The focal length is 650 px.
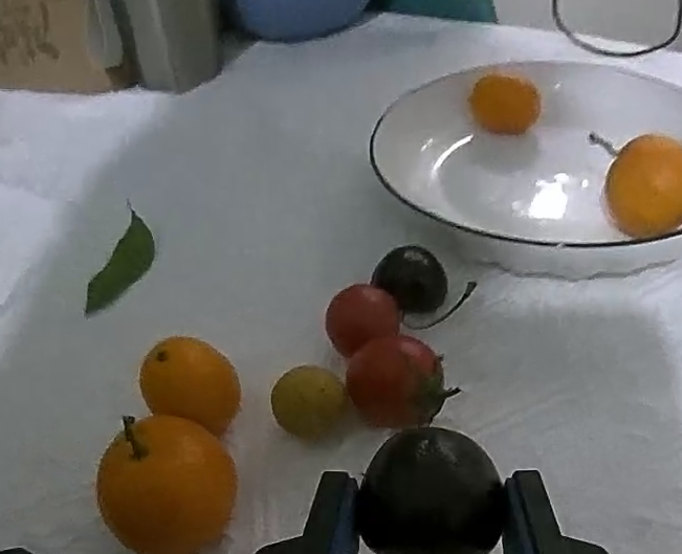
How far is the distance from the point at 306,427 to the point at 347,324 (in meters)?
0.040

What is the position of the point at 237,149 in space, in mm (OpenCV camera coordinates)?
(-62, -75, 373)

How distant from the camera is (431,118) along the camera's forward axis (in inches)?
13.02

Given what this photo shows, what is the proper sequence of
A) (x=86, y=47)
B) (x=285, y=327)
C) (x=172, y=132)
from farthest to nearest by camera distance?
(x=86, y=47) → (x=172, y=132) → (x=285, y=327)

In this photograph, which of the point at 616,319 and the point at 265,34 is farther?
the point at 265,34

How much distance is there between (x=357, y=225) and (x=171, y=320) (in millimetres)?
94

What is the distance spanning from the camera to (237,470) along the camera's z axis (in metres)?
0.205

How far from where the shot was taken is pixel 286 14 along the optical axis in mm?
475

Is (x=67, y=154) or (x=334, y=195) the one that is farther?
(x=67, y=154)

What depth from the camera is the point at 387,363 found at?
0.197 metres

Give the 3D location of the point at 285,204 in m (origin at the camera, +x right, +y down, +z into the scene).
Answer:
(-0.028, -0.036, 0.320)

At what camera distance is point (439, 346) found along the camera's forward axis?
9.08 inches

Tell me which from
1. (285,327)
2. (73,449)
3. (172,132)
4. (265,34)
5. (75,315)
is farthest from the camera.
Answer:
(265,34)

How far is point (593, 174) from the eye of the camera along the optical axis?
0.291 metres

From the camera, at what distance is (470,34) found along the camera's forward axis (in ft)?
1.548

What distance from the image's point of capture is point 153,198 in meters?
0.348

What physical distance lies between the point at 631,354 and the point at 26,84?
556 mm

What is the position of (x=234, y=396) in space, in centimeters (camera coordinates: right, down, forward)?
(-3.6, 3.9, 21.2)

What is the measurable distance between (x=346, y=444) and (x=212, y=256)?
0.421 feet

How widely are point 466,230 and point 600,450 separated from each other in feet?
0.302

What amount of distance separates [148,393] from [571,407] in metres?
0.139

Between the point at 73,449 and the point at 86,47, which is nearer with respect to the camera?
the point at 73,449

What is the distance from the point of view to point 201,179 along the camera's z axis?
0.354 m
